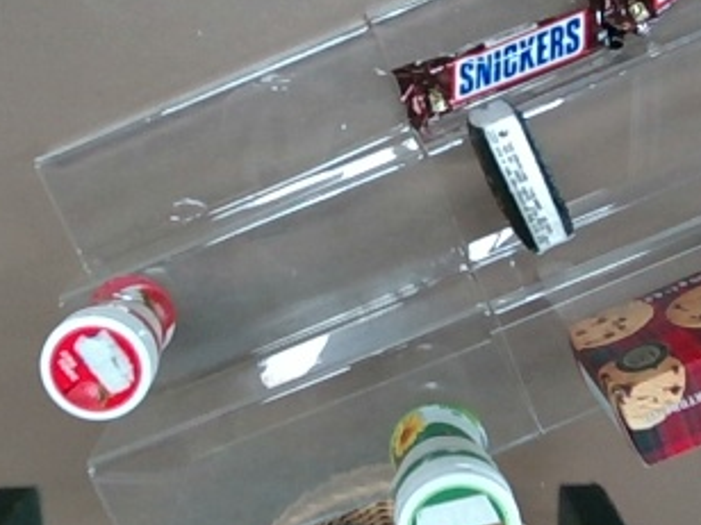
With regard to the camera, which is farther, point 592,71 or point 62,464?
point 62,464

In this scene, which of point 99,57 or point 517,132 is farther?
point 99,57

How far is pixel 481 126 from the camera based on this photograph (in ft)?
1.536

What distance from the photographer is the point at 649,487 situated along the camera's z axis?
2.069 ft

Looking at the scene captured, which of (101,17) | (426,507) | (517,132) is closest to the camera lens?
(426,507)

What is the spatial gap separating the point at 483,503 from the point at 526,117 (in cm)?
29.3

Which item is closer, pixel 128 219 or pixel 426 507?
pixel 426 507

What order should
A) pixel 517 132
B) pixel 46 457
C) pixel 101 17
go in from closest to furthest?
1. pixel 517 132
2. pixel 101 17
3. pixel 46 457

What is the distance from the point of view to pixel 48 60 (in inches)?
21.99

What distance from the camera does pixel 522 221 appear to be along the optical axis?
479 mm

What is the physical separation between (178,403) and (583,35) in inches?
13.12

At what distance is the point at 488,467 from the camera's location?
352 mm

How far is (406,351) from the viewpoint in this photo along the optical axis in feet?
1.565

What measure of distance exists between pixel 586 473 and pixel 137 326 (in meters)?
0.355

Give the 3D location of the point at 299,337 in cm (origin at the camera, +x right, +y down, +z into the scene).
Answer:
(-3.3, 4.8, 59.4)

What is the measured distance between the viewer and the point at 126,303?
1.463 feet

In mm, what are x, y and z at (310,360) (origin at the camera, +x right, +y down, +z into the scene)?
(-25, 61, 577)

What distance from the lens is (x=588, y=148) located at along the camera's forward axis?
0.575m

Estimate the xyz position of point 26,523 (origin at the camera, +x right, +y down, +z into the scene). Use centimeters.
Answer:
(-4.8, 3.9, 14.0)

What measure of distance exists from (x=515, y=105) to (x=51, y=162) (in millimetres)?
291

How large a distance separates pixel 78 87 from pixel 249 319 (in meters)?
0.183

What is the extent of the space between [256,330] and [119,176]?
0.133 meters

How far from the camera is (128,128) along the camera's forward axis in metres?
0.564
